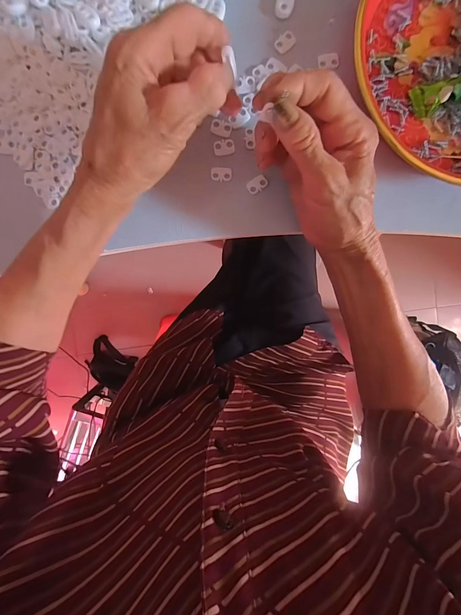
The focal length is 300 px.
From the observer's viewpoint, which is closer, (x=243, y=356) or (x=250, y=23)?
(x=250, y=23)

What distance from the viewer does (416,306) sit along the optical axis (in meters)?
1.061

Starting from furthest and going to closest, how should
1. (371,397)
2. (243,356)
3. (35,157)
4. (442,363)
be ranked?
1. (442,363)
2. (243,356)
3. (371,397)
4. (35,157)

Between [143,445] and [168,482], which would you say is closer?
[168,482]

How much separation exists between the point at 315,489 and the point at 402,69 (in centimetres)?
36.4

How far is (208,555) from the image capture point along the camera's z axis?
0.174m

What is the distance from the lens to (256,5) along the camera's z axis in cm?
25.4

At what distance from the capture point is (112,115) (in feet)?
0.544

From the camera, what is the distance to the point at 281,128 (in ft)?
0.619

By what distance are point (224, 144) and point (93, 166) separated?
0.421ft

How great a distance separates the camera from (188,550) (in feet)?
0.591

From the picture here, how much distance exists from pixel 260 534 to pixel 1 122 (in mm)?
372

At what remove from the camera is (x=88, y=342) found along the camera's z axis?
39.46 inches

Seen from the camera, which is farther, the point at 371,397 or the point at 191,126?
the point at 371,397

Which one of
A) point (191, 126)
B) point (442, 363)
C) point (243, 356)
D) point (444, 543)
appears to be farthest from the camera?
point (442, 363)

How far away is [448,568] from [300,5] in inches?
17.11

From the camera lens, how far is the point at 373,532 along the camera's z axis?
0.216 meters

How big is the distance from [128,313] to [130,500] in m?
0.821

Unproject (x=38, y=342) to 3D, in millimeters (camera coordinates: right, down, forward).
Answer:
(-149, 27, 232)

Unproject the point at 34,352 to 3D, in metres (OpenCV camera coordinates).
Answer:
(-0.152, 0.035, 0.232)

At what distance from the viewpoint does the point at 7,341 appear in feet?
0.697

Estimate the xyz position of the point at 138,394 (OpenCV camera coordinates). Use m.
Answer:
(-0.114, 0.107, 0.369)

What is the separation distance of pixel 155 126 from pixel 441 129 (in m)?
0.250
